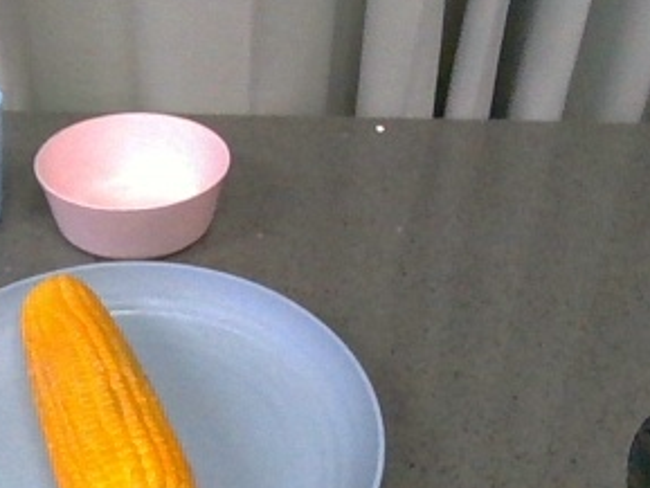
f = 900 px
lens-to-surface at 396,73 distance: 27 in
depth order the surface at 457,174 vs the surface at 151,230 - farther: the surface at 457,174
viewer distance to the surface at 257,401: 17 in
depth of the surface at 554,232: 24 in
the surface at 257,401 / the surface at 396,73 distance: 13 in
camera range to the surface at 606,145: 28 in
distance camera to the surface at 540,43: 27 in
